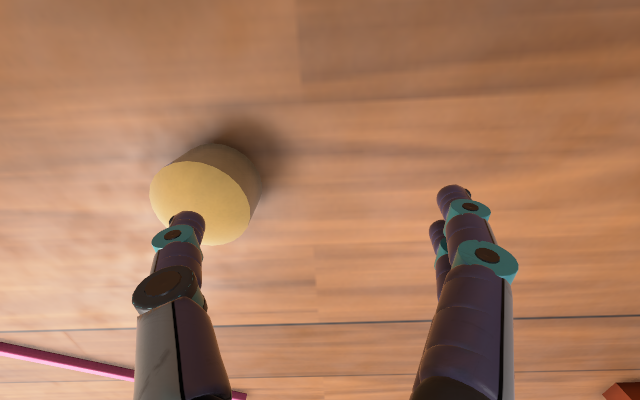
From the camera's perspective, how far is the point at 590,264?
251mm

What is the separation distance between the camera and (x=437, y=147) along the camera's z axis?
7.45 inches

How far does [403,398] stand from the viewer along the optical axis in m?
0.403

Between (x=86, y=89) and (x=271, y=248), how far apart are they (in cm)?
18.7

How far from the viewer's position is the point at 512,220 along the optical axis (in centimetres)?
22.4

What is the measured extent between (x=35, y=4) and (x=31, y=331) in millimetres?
391

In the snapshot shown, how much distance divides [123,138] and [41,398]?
1.790 feet

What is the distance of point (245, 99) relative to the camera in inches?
6.77

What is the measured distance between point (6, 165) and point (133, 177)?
102 mm

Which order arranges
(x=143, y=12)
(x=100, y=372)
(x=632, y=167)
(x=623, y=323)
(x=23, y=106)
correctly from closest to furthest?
(x=143, y=12) → (x=23, y=106) → (x=632, y=167) → (x=623, y=323) → (x=100, y=372)

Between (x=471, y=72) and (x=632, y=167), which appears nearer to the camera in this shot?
(x=471, y=72)

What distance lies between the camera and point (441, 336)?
50 millimetres

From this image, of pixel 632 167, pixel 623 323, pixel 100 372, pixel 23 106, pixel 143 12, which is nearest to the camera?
pixel 143 12

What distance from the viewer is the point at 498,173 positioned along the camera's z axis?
0.656 feet

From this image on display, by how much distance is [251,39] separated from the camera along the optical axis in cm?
15.4

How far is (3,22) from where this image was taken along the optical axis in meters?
0.150

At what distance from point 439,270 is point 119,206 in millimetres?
261

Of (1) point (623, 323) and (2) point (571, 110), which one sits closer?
(2) point (571, 110)

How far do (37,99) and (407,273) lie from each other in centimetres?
34.6

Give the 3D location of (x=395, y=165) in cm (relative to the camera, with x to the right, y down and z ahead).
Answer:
(6.2, -2.9, 19.7)

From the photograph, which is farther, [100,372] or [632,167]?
[100,372]

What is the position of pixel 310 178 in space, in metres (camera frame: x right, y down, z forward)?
(-0.008, -0.018, 0.202)

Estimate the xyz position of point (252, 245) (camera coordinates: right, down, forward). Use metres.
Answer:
(-0.068, 0.046, 0.239)
